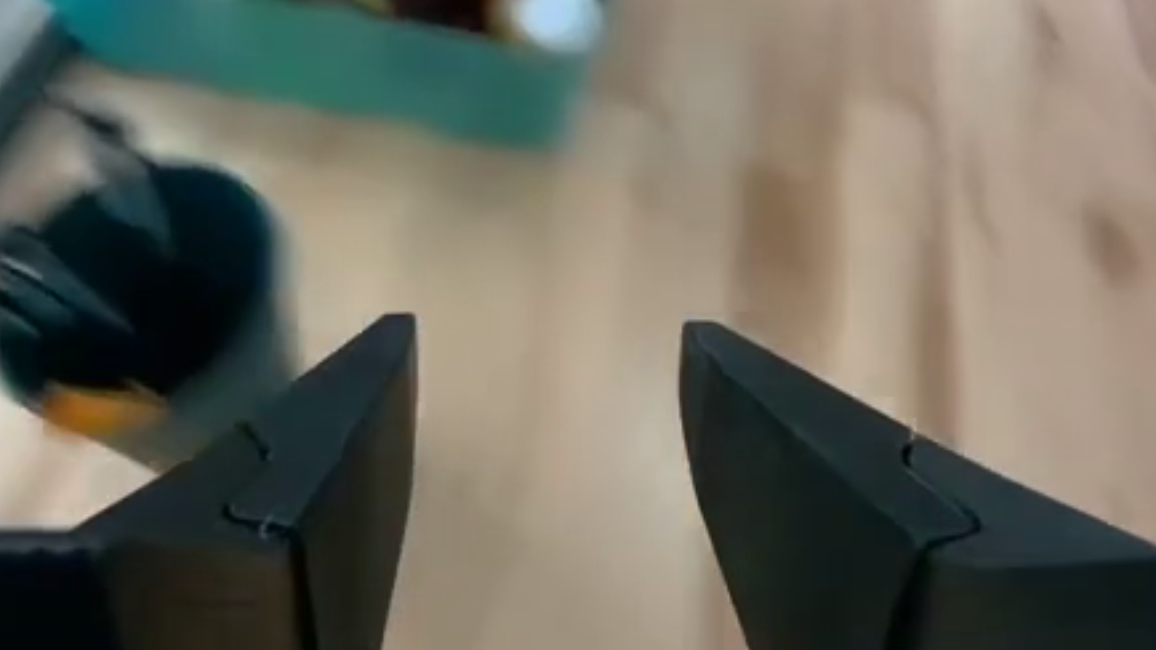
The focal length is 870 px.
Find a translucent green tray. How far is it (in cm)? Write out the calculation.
Position in the image: (304, 54)
Edges: (52, 3), (572, 106)
Size in the image = sqrt((572 - 52)**2 + (106 - 3)**2) = 530 px
Physical size ~ 23.3 cm
Depth = focal length * physical size / size in the image = 870 * 23.3 / 530 = 38.2 cm
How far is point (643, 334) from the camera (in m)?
0.34
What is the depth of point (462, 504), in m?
0.30
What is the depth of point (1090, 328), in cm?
33.3
